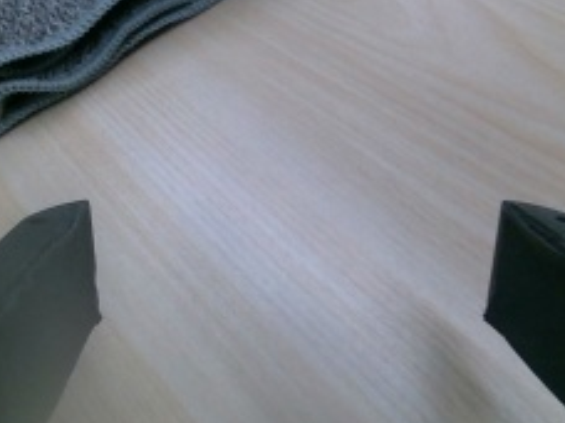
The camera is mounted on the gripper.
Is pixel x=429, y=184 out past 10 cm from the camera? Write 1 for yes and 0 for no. 1
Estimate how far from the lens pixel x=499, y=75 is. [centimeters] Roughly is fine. roughly 16 cm
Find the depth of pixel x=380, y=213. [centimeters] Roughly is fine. roughly 14 cm
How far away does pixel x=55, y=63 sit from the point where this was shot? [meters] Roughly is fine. roughly 0.17 m
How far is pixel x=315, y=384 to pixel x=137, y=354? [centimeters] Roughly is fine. roughly 4 cm
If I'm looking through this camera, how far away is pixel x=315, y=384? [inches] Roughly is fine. roughly 5 in
